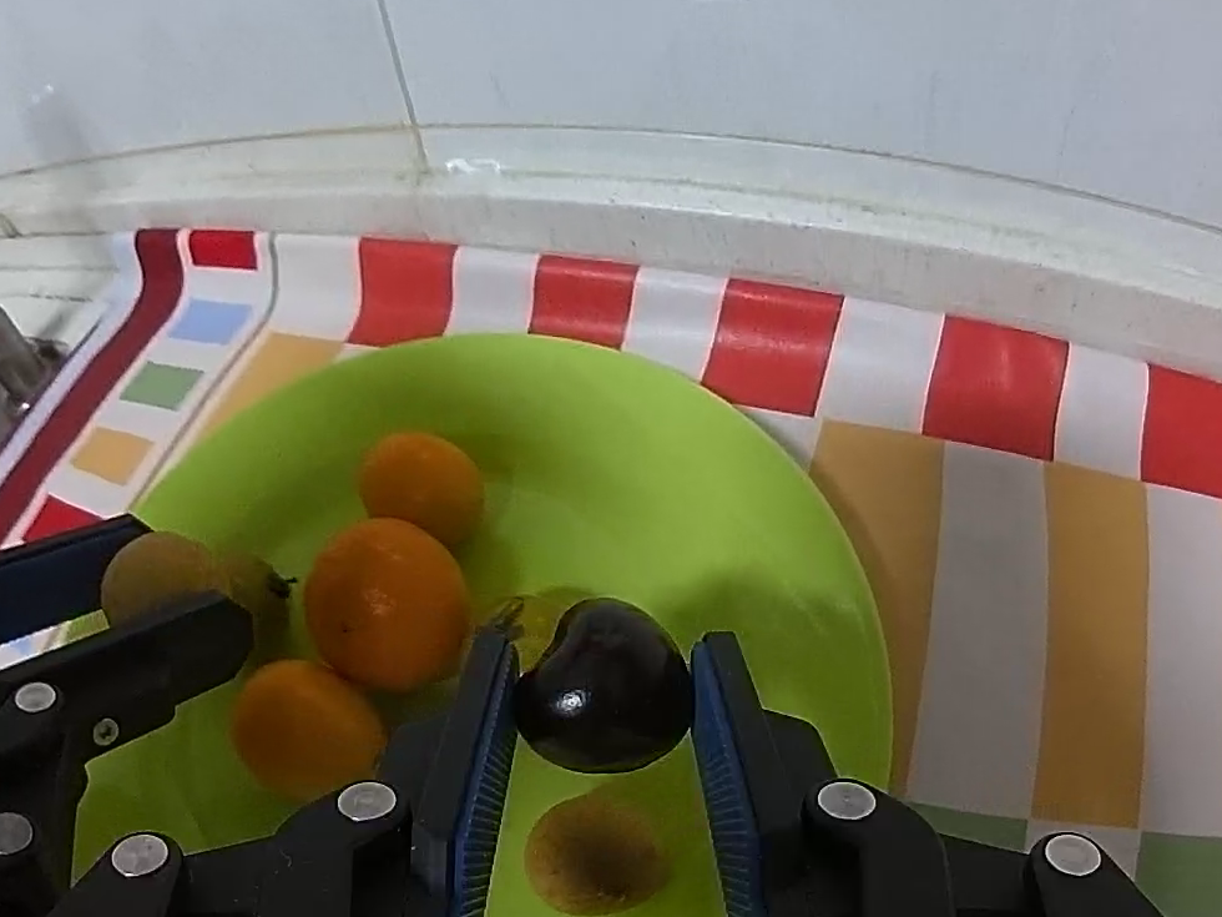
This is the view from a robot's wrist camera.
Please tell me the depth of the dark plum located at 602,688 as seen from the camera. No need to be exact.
11 cm.
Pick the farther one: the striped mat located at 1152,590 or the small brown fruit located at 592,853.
The striped mat.
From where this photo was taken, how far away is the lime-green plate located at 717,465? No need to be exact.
20 cm.
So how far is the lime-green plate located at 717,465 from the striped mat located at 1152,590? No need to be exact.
13 cm.
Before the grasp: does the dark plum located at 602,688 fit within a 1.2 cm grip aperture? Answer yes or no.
No.
